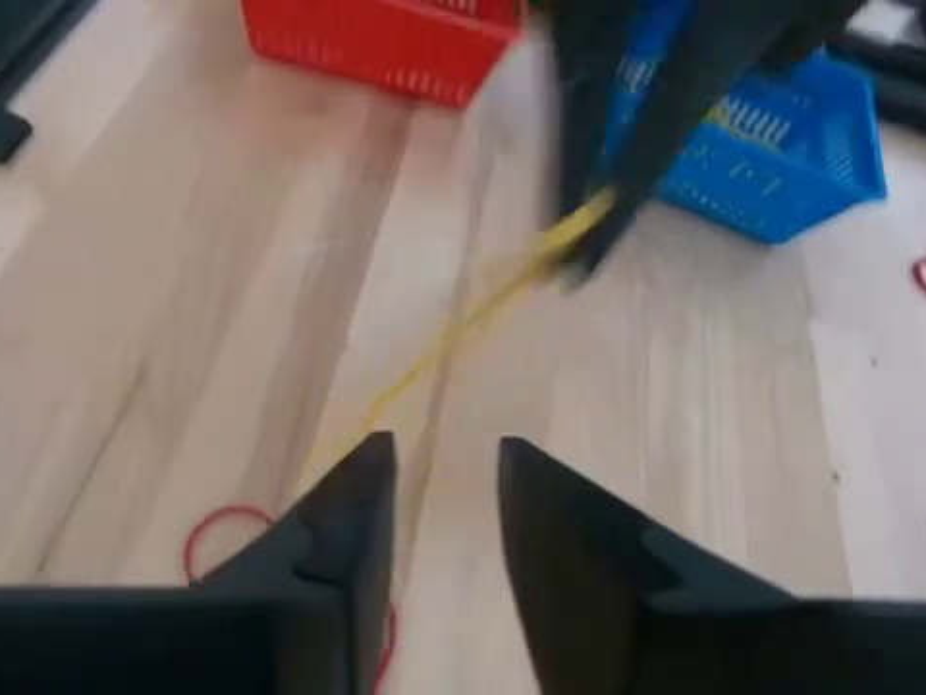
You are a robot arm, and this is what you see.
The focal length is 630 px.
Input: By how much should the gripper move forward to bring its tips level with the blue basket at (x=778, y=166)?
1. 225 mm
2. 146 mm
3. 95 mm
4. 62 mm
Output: 1
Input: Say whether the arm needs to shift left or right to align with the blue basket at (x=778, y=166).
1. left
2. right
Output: 2
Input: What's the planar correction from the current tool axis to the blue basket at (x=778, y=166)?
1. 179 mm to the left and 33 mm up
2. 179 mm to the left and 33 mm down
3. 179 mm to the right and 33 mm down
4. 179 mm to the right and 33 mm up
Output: 4
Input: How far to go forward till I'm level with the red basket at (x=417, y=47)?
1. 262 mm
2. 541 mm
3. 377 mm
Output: 1
